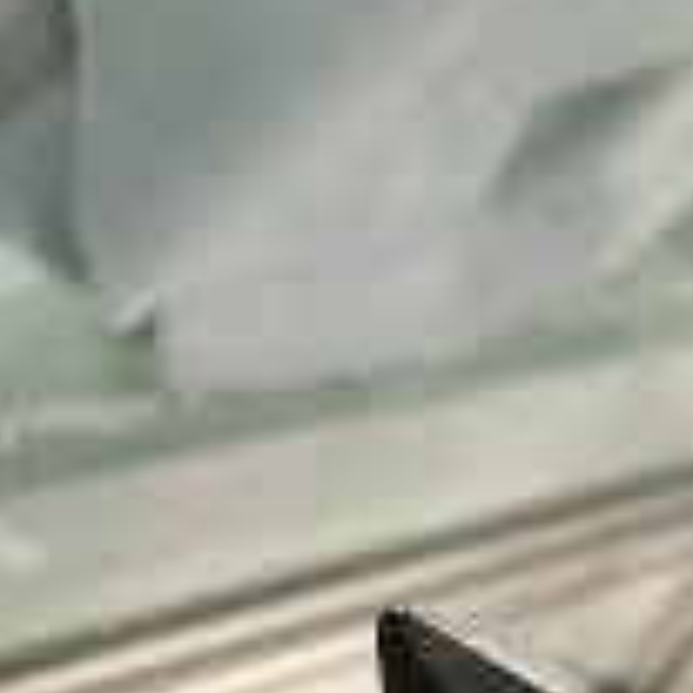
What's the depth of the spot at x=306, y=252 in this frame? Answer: 26.4 centimetres.
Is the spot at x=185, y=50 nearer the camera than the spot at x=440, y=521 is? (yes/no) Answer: Yes.
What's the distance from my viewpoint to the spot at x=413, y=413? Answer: 32.3 centimetres.
